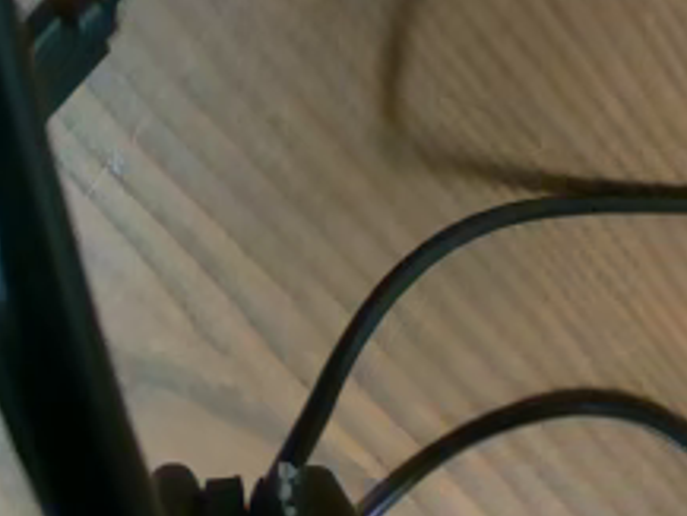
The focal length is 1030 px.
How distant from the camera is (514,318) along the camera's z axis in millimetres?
232

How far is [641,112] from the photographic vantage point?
0.21 m

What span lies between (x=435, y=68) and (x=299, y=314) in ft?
0.20

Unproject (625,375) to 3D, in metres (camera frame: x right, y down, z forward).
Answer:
(0.064, 0.026, 0.247)

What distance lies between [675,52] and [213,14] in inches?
3.57

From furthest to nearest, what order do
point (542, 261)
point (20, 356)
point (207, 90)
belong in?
point (542, 261), point (207, 90), point (20, 356)

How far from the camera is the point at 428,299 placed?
0.738 feet

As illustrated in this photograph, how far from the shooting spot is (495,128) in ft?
0.67

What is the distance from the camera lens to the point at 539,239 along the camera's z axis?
0.22 meters

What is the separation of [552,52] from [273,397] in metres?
0.10

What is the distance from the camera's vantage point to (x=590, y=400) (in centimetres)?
24.9

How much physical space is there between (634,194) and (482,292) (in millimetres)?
38

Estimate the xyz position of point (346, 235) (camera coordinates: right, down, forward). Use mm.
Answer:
(0, -5, 213)

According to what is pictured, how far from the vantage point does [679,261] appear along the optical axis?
232mm

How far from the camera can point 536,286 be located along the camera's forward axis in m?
0.23

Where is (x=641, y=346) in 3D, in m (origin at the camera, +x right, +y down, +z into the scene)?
(0.067, 0.019, 0.243)

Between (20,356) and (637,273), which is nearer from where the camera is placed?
(20,356)

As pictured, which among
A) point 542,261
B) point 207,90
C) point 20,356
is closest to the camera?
point 20,356

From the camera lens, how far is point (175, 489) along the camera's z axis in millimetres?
88

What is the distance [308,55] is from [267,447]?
0.10m

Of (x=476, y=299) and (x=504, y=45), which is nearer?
(x=504, y=45)
